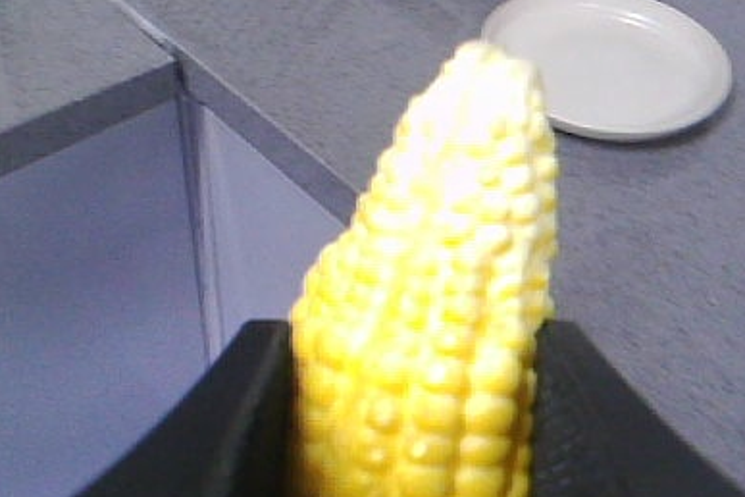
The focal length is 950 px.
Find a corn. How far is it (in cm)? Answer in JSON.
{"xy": [443, 222], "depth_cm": 10.6}
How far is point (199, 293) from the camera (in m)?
1.011
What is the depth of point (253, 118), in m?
0.730
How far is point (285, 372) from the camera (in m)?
0.106
